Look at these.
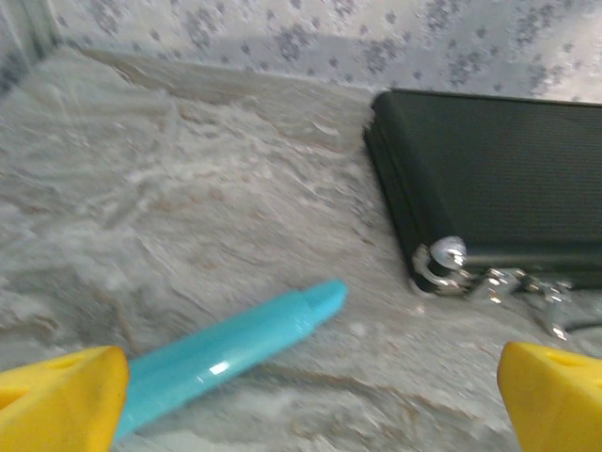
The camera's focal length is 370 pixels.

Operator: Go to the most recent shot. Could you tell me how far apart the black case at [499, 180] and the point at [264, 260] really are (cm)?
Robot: About 19.6 centimeters.
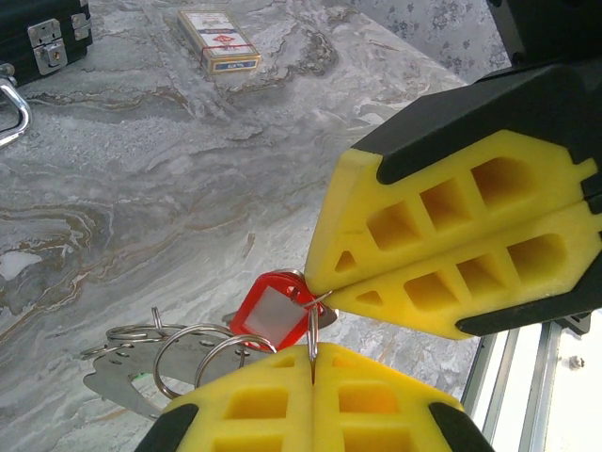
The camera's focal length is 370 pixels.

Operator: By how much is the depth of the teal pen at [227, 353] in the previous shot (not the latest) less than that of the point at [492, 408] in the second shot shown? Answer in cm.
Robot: 6.6 centimeters.
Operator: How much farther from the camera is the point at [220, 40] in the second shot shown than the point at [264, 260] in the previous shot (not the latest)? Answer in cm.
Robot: 10.2 centimeters.
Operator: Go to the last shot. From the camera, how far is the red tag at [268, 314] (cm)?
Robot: About 10.7 centimeters.
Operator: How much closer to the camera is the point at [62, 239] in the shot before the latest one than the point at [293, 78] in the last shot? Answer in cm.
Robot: 15.0 centimeters.
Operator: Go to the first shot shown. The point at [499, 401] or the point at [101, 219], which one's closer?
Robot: The point at [499, 401].
